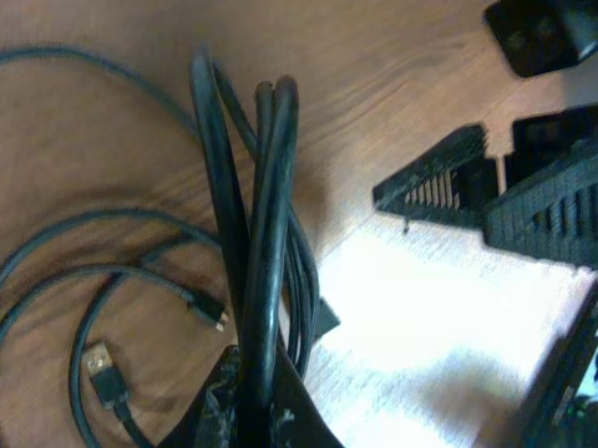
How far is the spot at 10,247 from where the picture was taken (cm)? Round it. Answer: 20
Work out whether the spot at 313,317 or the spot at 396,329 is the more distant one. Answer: spot at 396,329
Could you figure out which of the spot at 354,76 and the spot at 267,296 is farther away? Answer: spot at 354,76
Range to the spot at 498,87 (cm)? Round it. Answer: 47
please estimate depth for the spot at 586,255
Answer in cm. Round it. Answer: 15
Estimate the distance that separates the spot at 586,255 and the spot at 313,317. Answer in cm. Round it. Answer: 17
